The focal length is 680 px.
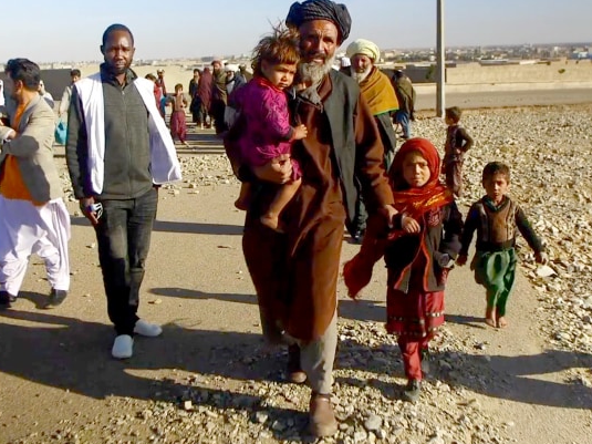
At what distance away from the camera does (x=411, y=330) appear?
3696 mm

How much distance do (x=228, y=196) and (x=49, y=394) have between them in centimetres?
571

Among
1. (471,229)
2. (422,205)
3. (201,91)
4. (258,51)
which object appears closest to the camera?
(258,51)

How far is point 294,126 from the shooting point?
3119mm

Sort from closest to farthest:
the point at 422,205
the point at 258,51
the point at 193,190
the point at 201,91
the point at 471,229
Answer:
1. the point at 258,51
2. the point at 422,205
3. the point at 471,229
4. the point at 193,190
5. the point at 201,91

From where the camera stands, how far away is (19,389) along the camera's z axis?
4001 mm

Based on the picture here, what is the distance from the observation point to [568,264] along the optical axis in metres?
6.52

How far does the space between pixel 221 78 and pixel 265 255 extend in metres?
11.5

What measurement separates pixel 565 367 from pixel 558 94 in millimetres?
28595

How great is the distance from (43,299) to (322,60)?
11.2ft

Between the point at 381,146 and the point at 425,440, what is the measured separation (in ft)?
4.77

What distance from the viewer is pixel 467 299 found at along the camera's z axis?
5.34 m

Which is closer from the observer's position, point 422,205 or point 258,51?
point 258,51

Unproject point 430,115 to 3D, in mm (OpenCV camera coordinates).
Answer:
(4256, -3349, 21412)

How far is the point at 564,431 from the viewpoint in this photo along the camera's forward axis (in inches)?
136

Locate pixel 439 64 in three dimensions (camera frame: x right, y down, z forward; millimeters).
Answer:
(4344, -4744, 20509)

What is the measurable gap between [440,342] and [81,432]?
2.24 metres

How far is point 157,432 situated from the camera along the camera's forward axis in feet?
11.2

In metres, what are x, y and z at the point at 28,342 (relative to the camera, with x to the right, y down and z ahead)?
(-1.80, 0.81, 4.65)

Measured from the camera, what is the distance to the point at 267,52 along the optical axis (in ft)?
9.99

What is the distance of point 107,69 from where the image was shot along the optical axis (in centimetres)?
414

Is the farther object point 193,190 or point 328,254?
point 193,190

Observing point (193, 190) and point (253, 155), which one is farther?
point (193, 190)
